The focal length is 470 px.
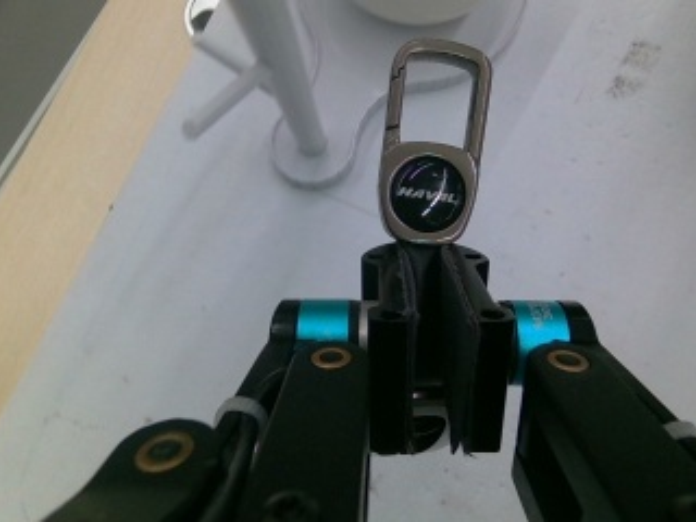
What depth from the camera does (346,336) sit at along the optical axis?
0.087 metres

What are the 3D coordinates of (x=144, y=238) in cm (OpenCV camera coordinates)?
(-14.3, -1.6, 33.8)

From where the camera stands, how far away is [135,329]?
33.1cm

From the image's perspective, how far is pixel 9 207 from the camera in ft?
1.176

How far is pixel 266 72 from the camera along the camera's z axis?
0.232 meters

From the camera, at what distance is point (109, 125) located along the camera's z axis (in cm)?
36.2

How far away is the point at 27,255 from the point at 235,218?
0.509 ft

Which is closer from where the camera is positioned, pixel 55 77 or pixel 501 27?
pixel 501 27

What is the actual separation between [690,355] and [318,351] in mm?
340

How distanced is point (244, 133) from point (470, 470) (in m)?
0.282

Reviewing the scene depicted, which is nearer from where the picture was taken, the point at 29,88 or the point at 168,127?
the point at 168,127

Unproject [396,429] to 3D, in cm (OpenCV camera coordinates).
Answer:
(0.9, 2.9, 8.1)

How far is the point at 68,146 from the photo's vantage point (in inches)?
14.28

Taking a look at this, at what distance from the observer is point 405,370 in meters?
0.082

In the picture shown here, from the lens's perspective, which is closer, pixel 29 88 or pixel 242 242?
pixel 242 242

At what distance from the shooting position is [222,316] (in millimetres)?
329
